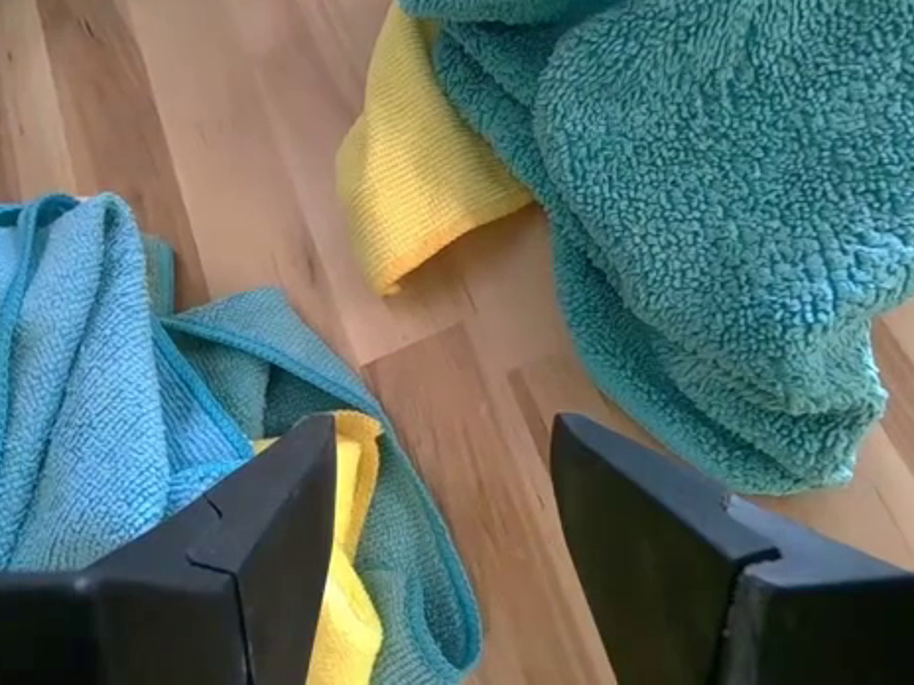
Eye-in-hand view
Input: Compute the x-y correction (gripper frame, no approach) needed to point the gripper at the yellow towel located at x=347, y=634. Answer in a sentence.
Output: Translate 22 mm left and 70 mm down.
Input: With respect to the gripper, is the teal towel located at x=28, y=410 located on the left or on the right? Answer in a sentence.
Output: It's left for the teal towel located at x=28, y=410.
Input: What is the projected distance from the fingertips to the yellow towel located at x=347, y=634 along the approach direction? Tell me briefly.
Output: About 25 mm.
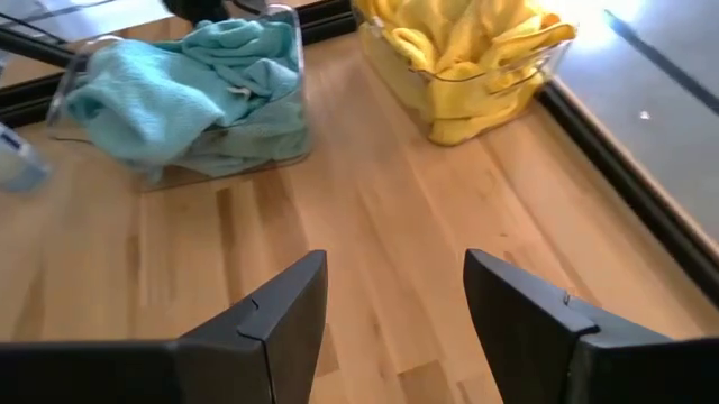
Input: Compute the x-y correction (gripper frame, no approach) needed to point the gripper at the yellow microfiber towel located at x=473, y=43. Answer in a sentence.
Output: Translate 93 mm right and 78 mm up.
Input: What is the projected distance from the fingertips to the yellow microfiber towel located at x=473, y=43 along the approach direction? Tell me briefly.
Output: About 294 mm.
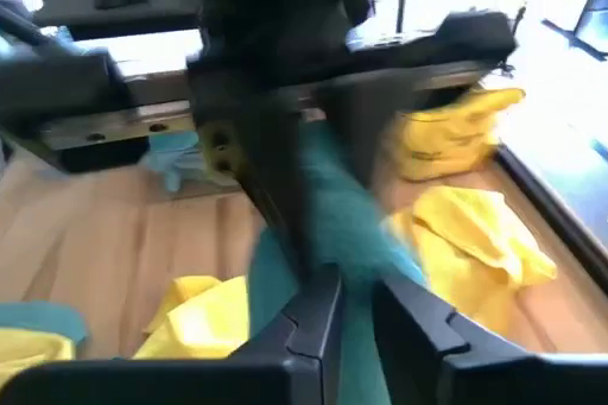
Input: Compute the x-y correction (gripper frame, no approach) needed to point the gripper at the teal microfiber towel located at x=49, y=317. Answer in a sentence.
Output: Translate 290 mm left and 178 mm down.
Input: What is the projected distance from the fingertips to the yellow microfiber towel located at x=472, y=240 along the approach direction? Tell me briefly.
Output: About 297 mm.
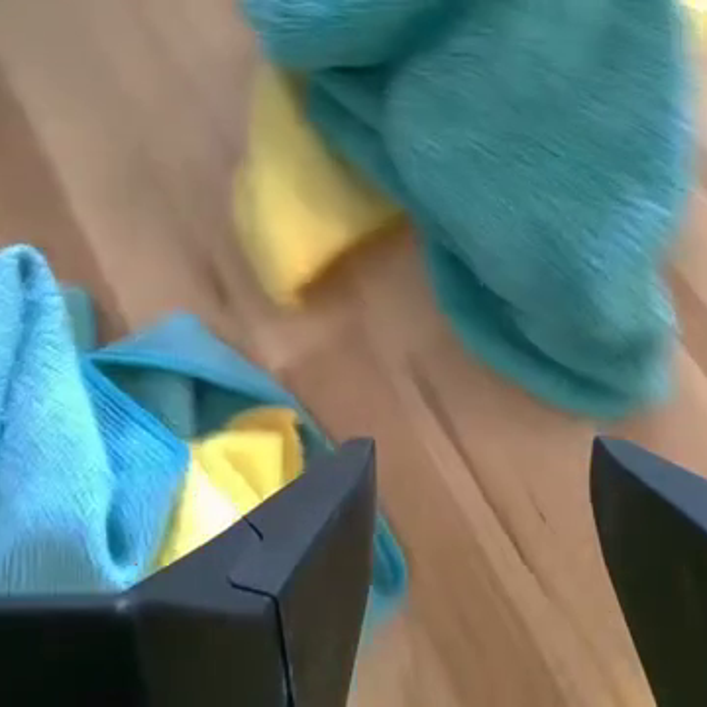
Input: Compute the x-y correction (gripper frame, no approach) needed to point the gripper at the fuzzy teal microfiber towel located at x=505, y=108. Answer in a sentence.
Output: Translate 12 mm right and 58 mm up.
Input: What is the projected distance from the fingertips to the fuzzy teal microfiber towel located at x=505, y=108 along the approach direction? Tell me briefly.
Output: About 125 mm.
